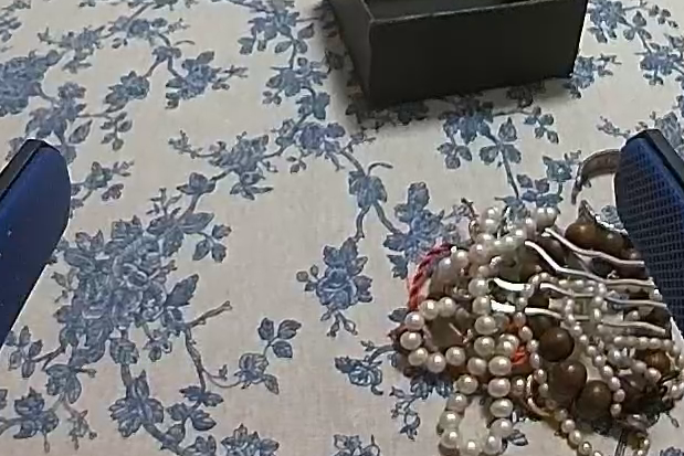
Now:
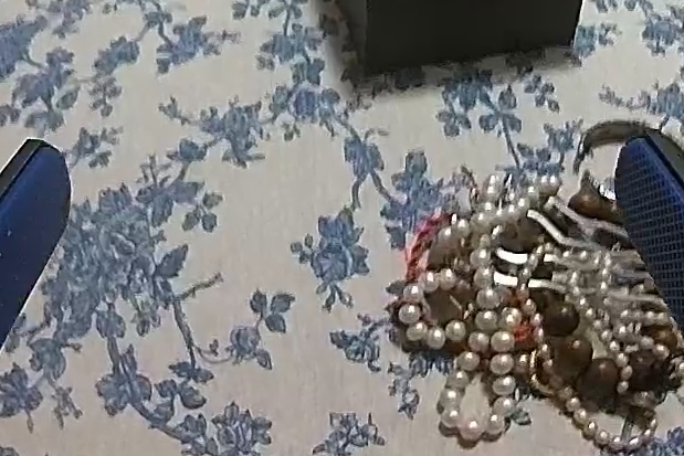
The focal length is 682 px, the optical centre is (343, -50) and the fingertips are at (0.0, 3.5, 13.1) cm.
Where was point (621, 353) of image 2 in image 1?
[614, 377]
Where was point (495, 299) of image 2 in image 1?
[493, 326]
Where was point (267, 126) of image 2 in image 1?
[274, 159]
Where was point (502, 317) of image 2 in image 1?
[499, 343]
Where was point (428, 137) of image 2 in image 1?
[430, 169]
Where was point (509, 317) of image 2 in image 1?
[507, 343]
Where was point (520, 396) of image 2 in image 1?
[517, 418]
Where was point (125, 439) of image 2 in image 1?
out of view
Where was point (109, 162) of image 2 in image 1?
[121, 195]
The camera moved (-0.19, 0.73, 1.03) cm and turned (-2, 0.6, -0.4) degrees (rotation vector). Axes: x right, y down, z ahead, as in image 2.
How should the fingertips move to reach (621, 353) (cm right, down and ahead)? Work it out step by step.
Same point in image 1: (614, 377)
Lens distortion: too large to triangulate
Depth by eye ≈ 19.2 cm
Right of the camera ≈ 9.6 cm
Down from the camera ≈ 14.0 cm
From the fingertips = (right, down, depth) − fingertips = (9.6, 14.0, 19.2) − (0.0, 3.5, 13.1) = (9.6, 10.5, 6.1) cm
Between the fingers? no
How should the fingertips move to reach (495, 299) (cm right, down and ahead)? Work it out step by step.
Same point in image 1: (493, 326)
Lens distortion: too large to triangulate
Depth by eye ≈ 21.4 cm
Right of the camera ≈ 5.4 cm
Down from the camera ≈ 12.3 cm
From the fingertips = (right, down, depth) − fingertips = (5.4, 12.3, 21.4) − (0.0, 3.5, 13.1) = (5.4, 8.8, 8.3) cm
Between the fingers? no
